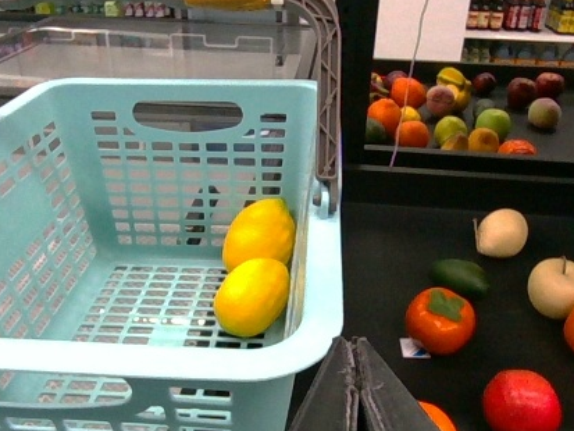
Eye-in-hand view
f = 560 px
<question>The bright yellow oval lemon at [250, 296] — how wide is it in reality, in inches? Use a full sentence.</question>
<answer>In reality, the bright yellow oval lemon at [250, 296] is 3.1 in wide.</answer>
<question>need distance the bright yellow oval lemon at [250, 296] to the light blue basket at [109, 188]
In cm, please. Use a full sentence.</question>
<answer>The distance from the bright yellow oval lemon at [250, 296] to the light blue basket at [109, 188] is 20.4 cm.</answer>
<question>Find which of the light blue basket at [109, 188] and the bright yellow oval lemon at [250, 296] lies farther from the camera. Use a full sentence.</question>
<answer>In terms of distance to the camera, between the light blue basket at [109, 188] and the bright yellow oval lemon at [250, 296] the larger belongs to the light blue basket.</answer>
